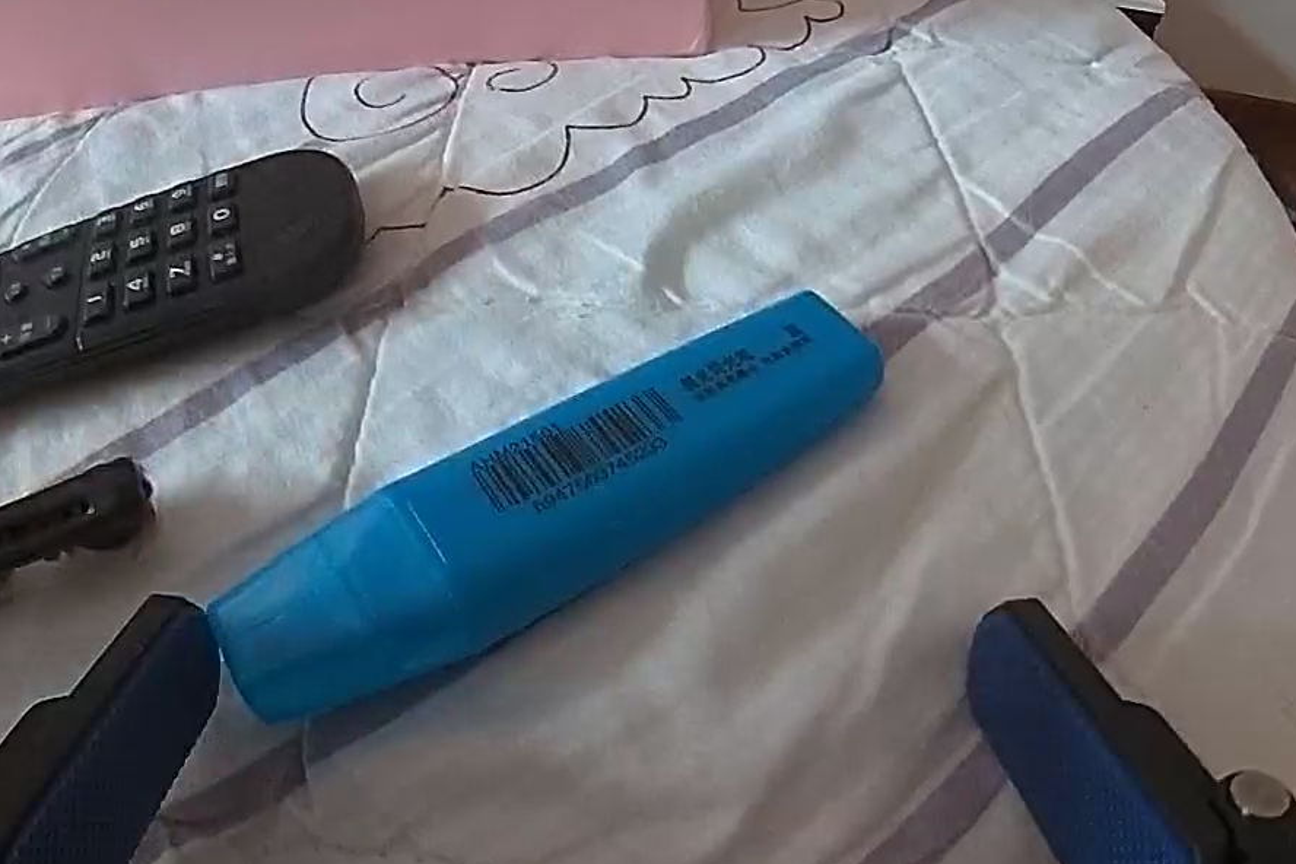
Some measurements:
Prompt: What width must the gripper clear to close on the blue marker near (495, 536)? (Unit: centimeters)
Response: 2.4

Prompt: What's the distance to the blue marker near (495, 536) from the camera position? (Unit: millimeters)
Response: 109

